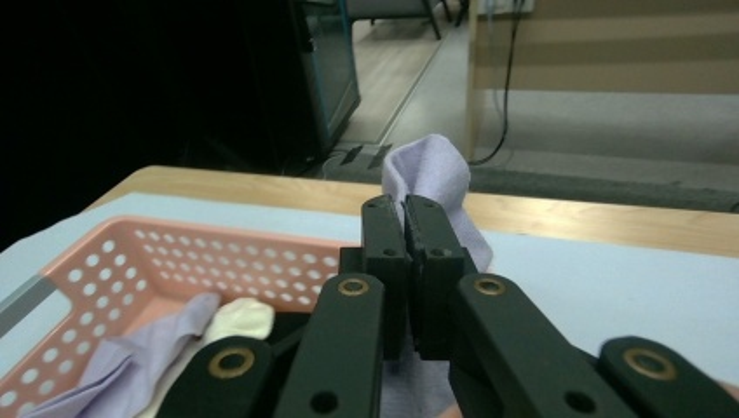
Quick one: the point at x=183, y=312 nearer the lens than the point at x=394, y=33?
Yes

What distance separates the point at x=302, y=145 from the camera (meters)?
1.56

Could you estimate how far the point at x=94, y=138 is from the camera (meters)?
1.10

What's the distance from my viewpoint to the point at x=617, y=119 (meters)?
1.72

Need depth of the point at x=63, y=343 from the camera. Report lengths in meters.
0.26

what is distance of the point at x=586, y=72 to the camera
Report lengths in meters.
1.24

